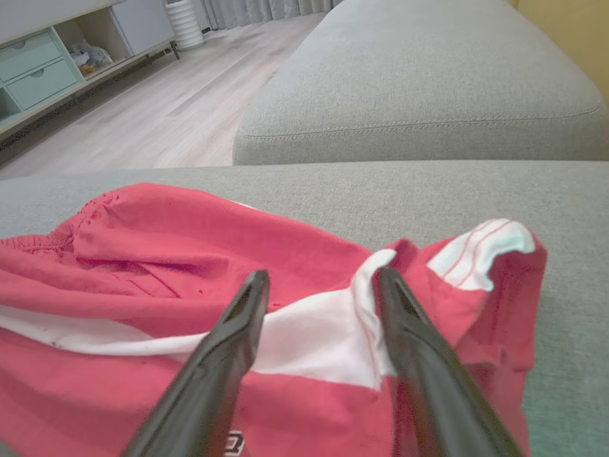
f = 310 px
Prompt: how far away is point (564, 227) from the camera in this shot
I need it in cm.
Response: 19.0 centimeters.

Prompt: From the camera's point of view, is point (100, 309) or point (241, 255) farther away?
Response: Point (241, 255).

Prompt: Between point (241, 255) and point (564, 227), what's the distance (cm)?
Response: 20.6 centimeters.

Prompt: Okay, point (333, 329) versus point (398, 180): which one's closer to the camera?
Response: Point (333, 329).

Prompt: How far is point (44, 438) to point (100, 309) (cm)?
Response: 6.2 centimeters.

